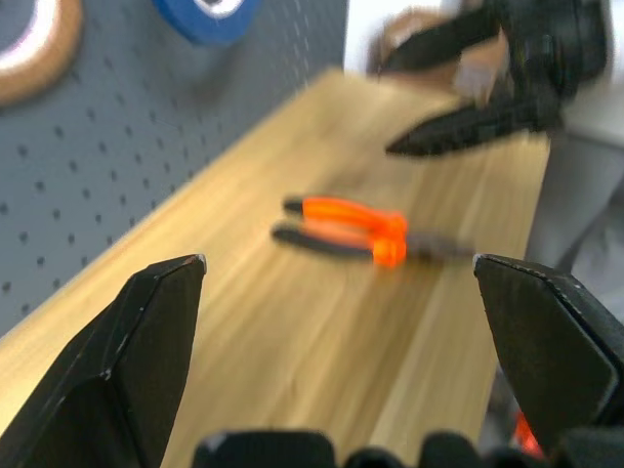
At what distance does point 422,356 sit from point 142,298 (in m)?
0.224

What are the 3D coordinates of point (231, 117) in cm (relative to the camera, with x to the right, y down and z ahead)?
(-7.5, -10.9, 37.3)

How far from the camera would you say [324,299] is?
28.6 cm

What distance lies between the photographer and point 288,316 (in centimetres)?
27.4

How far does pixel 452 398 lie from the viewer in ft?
0.796

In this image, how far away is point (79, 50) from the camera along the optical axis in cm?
21.9

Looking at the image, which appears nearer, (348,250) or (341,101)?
(348,250)

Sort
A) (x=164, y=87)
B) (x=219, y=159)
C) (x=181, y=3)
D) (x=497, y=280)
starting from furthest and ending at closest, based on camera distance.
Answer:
(x=219, y=159) → (x=164, y=87) → (x=181, y=3) → (x=497, y=280)

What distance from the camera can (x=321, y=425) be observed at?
22.8cm

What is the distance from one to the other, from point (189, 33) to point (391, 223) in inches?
7.82

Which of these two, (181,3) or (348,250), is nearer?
(181,3)

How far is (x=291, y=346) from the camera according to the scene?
0.259 metres

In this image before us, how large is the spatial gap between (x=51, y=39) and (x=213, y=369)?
0.653 ft

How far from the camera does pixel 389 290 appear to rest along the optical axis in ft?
0.969

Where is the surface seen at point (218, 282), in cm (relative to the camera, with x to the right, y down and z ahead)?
(-6.7, 3.5, 29.0)

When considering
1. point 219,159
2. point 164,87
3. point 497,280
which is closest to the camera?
point 497,280

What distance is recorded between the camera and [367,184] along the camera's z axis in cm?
37.7

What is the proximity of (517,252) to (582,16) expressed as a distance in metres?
0.185

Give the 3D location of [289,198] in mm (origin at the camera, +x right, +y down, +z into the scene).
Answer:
(-20, -32, 358)

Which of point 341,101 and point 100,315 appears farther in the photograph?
point 341,101

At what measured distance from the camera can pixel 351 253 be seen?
31.1cm

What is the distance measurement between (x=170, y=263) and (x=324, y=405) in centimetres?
17.7
